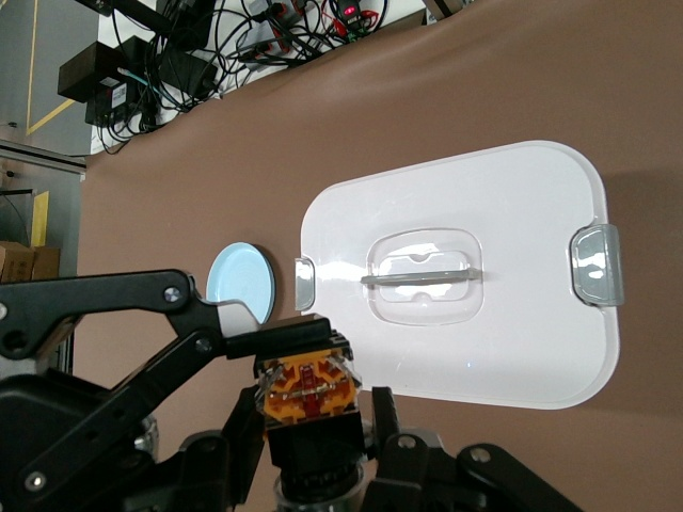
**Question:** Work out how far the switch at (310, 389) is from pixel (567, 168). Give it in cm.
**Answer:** ~31.4 cm.

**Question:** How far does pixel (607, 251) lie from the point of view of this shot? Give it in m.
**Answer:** ~0.324 m.

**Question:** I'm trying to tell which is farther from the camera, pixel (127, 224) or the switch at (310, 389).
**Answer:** Pixel (127, 224).

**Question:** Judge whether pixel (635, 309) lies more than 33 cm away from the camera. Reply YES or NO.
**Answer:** YES.

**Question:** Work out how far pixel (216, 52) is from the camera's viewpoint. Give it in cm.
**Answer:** ~90.2 cm.

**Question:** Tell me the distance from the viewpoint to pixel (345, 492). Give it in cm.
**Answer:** ~13.3 cm.

